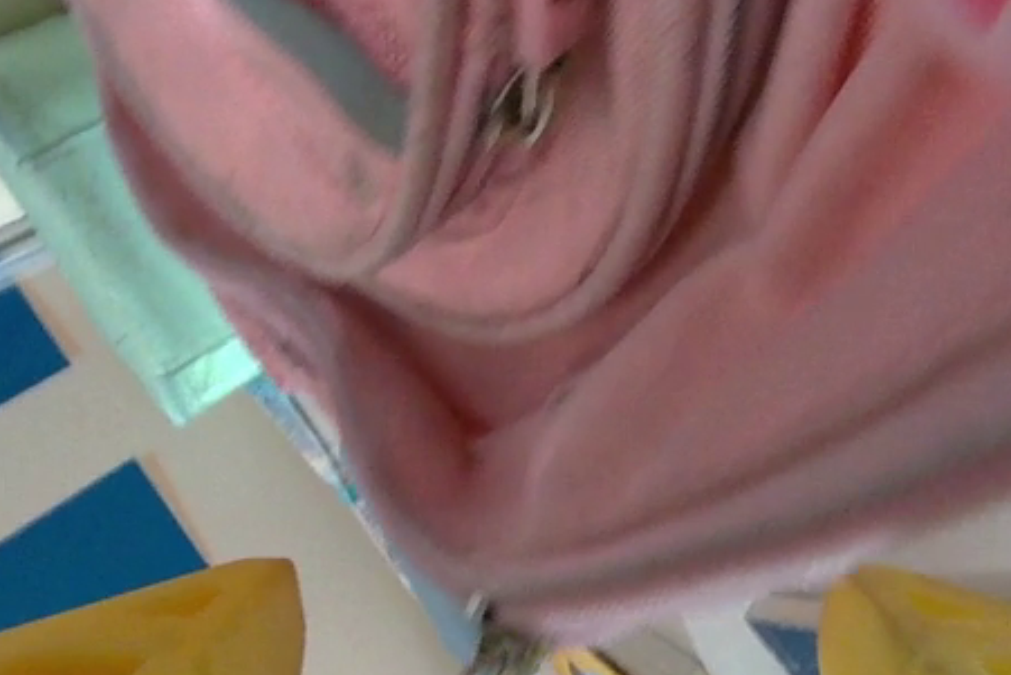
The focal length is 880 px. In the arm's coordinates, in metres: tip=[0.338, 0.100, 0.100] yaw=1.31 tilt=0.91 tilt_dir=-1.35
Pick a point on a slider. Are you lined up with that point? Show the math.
Slider: pixel (492, 669)
Going straight down, the gripper lands at: (561, 602)
Gap right in the image: about -0.003 m
Gap up in the image: about -0.012 m
Image right, in the arm's axes = (cos(yaw), sin(yaw)) = (cos(1.31), sin(1.31)) = (0.258, 0.966)
Image up, in the arm's axes = (-sin(yaw), cos(yaw)) = (-0.966, 0.258)
Move = gap right * image right + gap up * image up = -0.003 * (0.258, 0.966) + (-0.012) * (-0.966, 0.258) = (0.011, -0.006) m
New position = tip + move = (0.338, 0.100) + (0.011, -0.006) = (0.349, 0.094) m
Length of the move = sqrt(0.011^2 + (-0.006)^2) = 0.013 m
Lined up (within 0.02 m)? 0.013 < 0.02, so yes
